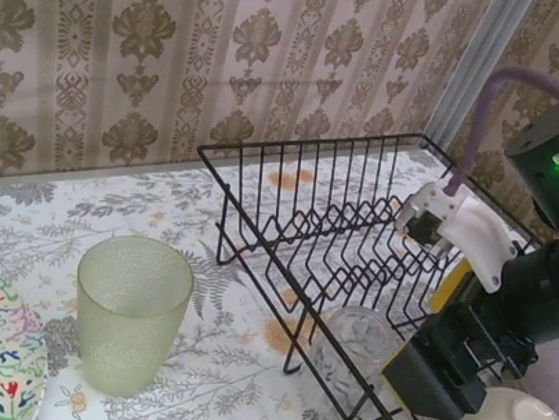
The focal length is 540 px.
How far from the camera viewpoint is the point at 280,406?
1.513ft

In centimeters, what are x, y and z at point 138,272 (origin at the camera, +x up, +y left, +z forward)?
(-4.8, 10.7, 41.5)

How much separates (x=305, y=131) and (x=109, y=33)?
1.095ft

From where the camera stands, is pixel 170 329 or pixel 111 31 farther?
pixel 111 31

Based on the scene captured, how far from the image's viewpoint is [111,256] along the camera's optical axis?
40.0 cm

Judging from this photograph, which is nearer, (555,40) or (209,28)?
(209,28)

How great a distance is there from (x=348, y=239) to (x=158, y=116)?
0.275m

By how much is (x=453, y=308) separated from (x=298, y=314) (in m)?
0.255

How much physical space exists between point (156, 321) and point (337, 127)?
56.4cm

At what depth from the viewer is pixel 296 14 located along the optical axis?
0.679m

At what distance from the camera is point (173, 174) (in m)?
0.677

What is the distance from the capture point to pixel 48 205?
1.879 ft

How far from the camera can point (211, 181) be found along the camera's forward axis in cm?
68.7

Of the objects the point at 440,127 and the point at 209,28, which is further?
the point at 440,127

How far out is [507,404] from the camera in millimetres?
419

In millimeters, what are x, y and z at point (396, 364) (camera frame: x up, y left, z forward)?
(-97, -74, 330)

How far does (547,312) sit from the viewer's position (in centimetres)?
30.1

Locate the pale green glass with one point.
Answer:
[133, 312]
